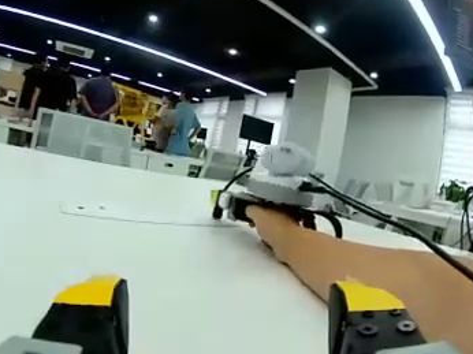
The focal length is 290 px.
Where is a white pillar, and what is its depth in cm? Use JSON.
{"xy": [320, 97], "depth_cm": 424.7}
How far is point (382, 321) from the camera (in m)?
0.074
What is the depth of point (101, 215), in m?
0.370
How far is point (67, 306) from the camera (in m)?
0.077
